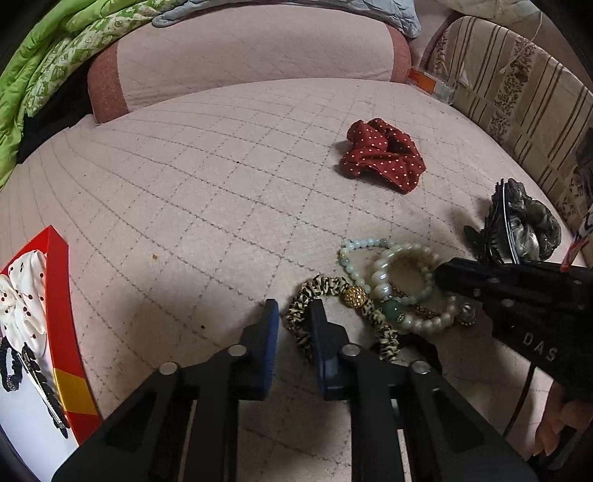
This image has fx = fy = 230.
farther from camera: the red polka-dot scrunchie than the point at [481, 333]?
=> yes
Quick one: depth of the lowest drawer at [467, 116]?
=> not found
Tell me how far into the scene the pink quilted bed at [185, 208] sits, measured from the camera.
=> 15.7 centimetres
